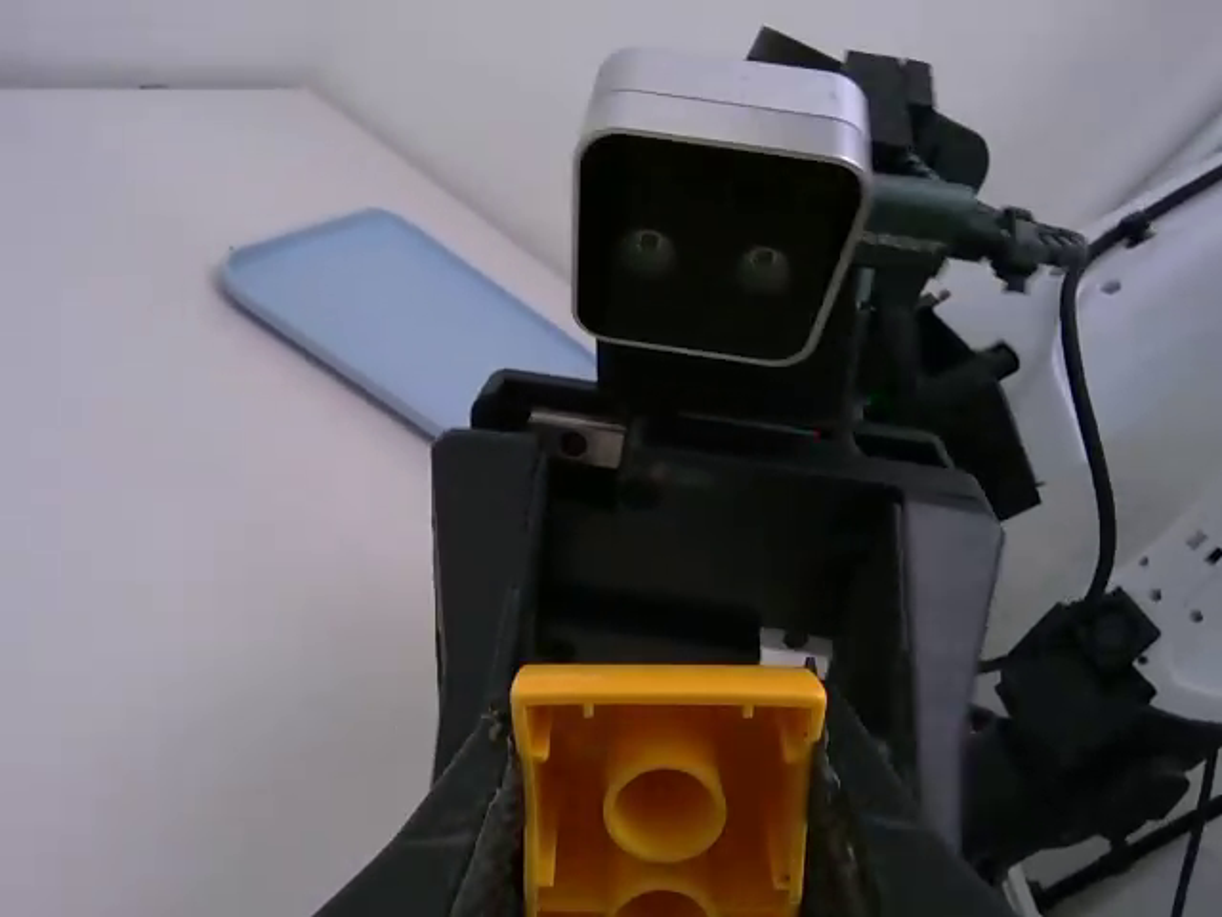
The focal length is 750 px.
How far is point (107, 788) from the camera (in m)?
0.23
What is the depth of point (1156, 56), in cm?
70.1
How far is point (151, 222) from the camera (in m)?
0.45
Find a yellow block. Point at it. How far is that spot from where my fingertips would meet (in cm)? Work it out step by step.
Where the fingertips would meet: at (631, 736), depth ≈ 9.5 cm
Yellow block: at (722, 746), depth ≈ 7.9 cm
Ahead = object depth − fingertip depth = 7.9 − 9.5 = -1.6 cm
Right of the fingertips ≈ 1.0 cm
Down from the fingertips ≈ -0.5 cm
Straight-line distance = √(ahead² + right² + down²) = √((-1.6)² + 1.0² + (-0.5)²) = 2.0 cm
